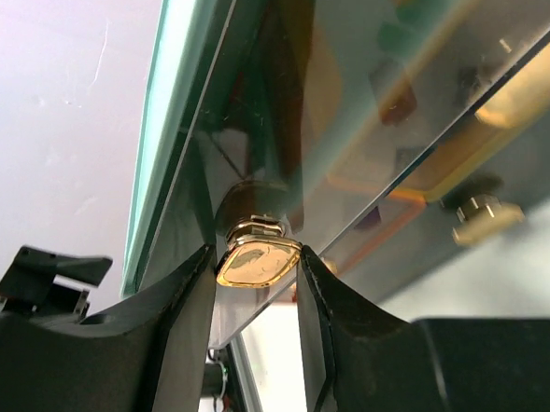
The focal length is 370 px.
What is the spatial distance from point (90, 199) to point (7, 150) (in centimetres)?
17.2

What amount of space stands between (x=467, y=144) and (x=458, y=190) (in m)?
0.041

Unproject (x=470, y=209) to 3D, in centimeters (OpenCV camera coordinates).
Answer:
(11.7, 0.2, 21.9)

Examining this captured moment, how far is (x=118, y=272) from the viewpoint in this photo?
87.7 centimetres

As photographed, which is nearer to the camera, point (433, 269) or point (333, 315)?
point (333, 315)

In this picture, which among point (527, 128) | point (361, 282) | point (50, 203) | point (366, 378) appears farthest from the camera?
point (50, 203)

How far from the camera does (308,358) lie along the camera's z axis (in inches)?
3.90

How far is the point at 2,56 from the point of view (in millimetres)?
620

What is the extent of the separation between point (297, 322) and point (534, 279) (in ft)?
1.043

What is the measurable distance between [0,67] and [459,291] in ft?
2.523

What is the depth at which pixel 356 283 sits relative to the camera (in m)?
0.293

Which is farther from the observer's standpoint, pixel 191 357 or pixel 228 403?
pixel 228 403

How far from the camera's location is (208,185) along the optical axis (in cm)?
13.1

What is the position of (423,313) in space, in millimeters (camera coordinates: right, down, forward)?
(124, 90, 304)

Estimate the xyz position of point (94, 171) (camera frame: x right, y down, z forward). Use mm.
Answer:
(-374, -73, 754)

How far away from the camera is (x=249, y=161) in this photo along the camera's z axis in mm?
126

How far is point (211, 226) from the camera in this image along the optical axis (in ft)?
0.492

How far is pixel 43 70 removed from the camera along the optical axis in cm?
64.6

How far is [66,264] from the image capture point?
0.429 m

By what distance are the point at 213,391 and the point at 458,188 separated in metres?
0.616

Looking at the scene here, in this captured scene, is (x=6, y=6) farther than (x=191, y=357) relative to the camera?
Yes

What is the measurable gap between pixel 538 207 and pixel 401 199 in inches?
4.09

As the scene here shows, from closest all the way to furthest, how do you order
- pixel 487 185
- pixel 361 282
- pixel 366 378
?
pixel 366 378 < pixel 487 185 < pixel 361 282
